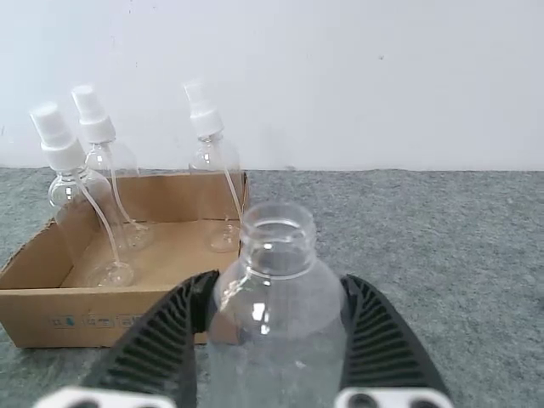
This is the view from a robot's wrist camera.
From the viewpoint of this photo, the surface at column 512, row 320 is 10.8 inches away.
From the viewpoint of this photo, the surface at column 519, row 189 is 16.6 inches away.
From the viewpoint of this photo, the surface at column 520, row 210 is 15.4 inches away.
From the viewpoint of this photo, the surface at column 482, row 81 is 16.4 inches away.
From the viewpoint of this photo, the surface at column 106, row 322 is 9.8 inches away.
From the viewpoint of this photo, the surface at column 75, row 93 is 11.1 inches away.
